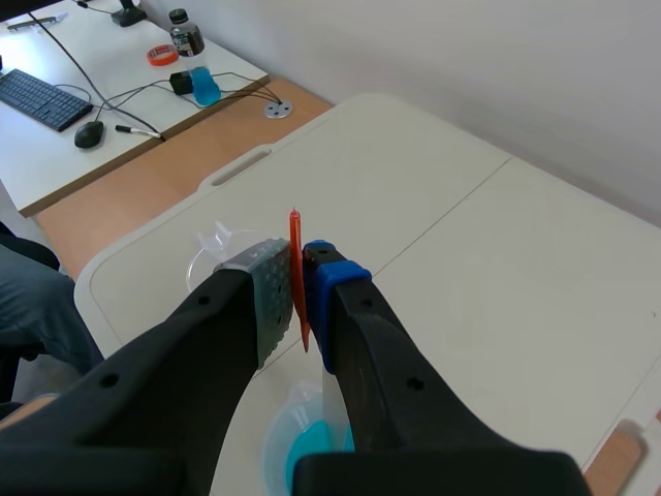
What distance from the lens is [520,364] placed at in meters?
0.385

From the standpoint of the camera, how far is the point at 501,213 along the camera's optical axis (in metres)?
0.494

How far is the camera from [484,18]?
599mm

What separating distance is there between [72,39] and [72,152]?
654mm

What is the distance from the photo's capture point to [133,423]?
0.060 metres

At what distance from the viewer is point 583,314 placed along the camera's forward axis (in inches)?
16.09

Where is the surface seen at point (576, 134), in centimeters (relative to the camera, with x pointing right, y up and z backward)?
(36.3, 16.8, -60.4)

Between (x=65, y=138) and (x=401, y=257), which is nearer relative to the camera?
(x=401, y=257)

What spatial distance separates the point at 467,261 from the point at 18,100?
1.337 meters

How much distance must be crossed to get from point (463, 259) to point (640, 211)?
350 millimetres

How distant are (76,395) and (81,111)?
127.7cm

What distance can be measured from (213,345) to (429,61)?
0.759 m

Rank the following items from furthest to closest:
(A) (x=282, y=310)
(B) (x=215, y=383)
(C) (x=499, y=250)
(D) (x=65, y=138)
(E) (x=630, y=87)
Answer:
(D) (x=65, y=138)
(E) (x=630, y=87)
(C) (x=499, y=250)
(A) (x=282, y=310)
(B) (x=215, y=383)

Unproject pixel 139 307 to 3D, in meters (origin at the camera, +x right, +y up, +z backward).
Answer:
(-0.225, -0.070, -0.460)

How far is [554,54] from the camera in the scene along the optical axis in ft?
1.830

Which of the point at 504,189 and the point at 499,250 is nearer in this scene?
the point at 499,250

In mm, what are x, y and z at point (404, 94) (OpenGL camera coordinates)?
(139, 310, -826)

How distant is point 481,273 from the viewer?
0.448 meters

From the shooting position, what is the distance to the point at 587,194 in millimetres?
501

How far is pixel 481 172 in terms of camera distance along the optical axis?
1.766ft

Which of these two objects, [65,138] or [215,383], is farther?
[65,138]

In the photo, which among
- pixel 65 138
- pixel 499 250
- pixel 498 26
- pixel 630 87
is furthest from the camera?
pixel 65 138
